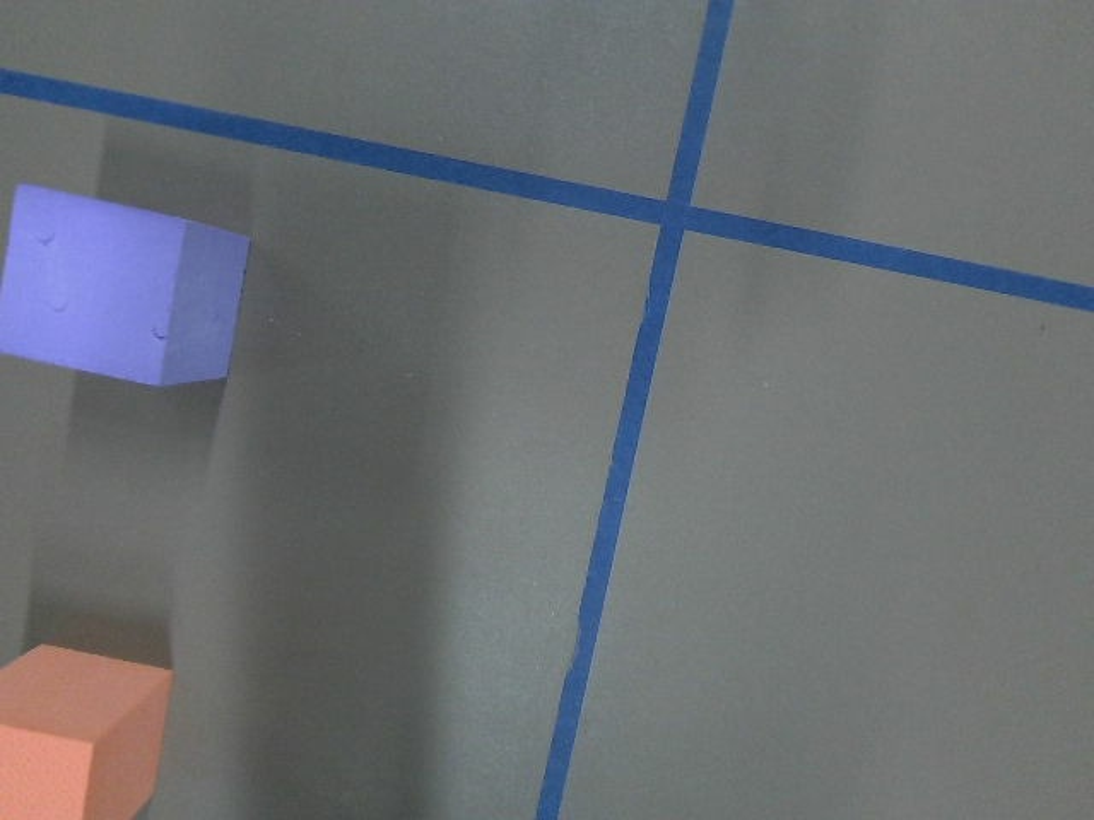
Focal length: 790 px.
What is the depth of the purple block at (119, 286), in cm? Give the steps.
True size ≈ 5.9 cm
Opposite edges: (101, 372), (137, 209)
Size in the image = √((137 - 101)² + (372 - 209)²) = 167 px
Distance = focal length × true size / size in the image = 790 × 5.9 / 167 = 27.9 cm
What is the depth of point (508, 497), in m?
0.345
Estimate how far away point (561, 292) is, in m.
0.336
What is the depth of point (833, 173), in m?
0.330
